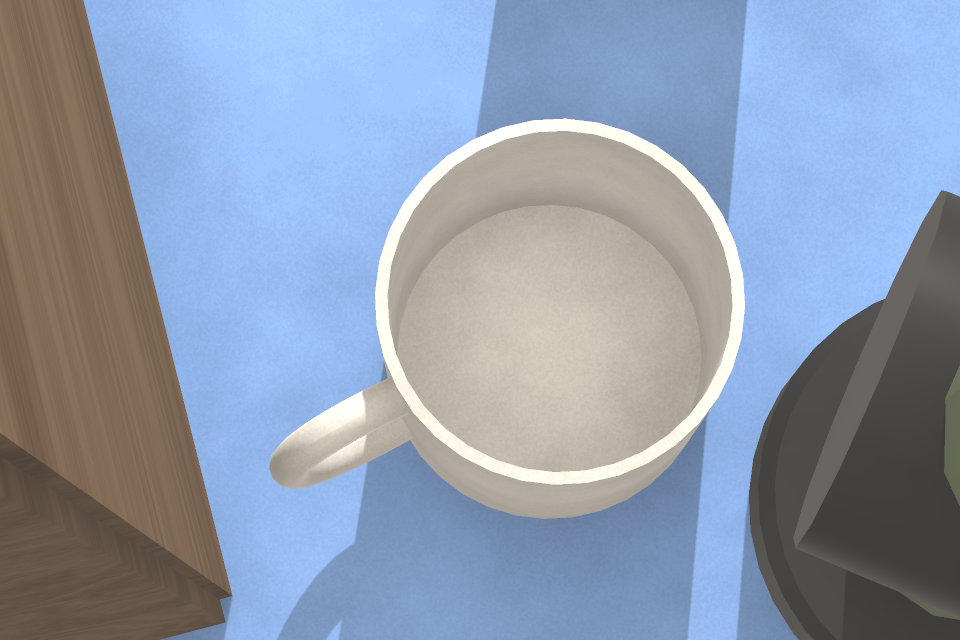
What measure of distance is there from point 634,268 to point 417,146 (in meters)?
0.069

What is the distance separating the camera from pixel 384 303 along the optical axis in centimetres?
73.8

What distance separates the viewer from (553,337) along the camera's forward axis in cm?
83.8

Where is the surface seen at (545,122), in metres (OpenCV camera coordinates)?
(0.016, -0.048, 0.744)

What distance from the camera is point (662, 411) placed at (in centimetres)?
83.5

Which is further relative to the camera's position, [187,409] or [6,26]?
[187,409]

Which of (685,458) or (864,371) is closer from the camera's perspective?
(864,371)

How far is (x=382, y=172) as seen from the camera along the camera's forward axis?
84.8 cm

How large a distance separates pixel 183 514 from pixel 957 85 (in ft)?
0.858

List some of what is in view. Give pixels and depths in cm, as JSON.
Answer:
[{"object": "mug", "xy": [542, 324], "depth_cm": 83.8}]

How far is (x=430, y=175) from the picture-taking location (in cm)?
74.2

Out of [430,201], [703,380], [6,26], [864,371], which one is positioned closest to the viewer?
[6,26]

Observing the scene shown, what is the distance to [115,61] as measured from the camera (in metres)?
0.852

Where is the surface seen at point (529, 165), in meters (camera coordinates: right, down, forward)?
(0.013, -0.039, 0.785)

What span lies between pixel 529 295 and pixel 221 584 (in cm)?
11.7

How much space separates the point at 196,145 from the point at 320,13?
0.165 ft

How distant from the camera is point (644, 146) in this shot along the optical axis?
0.744m

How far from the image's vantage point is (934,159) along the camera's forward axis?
2.786 feet
